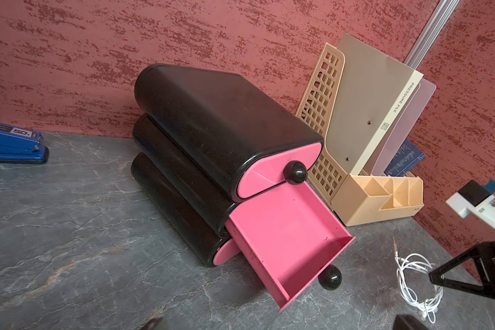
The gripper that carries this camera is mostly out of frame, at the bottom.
* **the round black knob seen at (294,170) distance from viewpoint:** 11.7 inches
* **the round black knob seen at (294,170) L/R of the gripper:** Right
